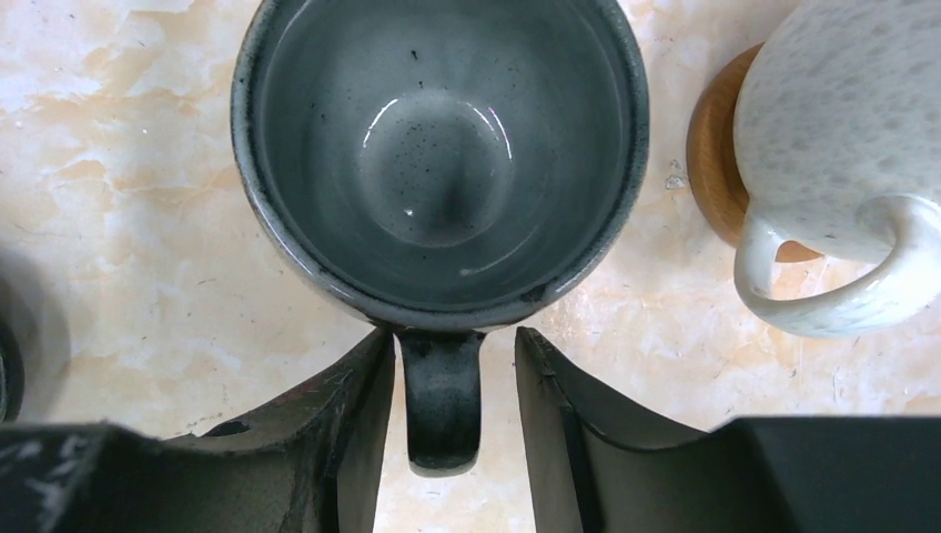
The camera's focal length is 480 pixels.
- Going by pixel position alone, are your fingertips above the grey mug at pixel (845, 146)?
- no
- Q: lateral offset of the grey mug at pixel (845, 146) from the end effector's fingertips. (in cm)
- right: 10.5 cm
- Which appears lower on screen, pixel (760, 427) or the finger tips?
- pixel (760, 427)
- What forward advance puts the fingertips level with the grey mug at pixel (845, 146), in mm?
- 27 mm
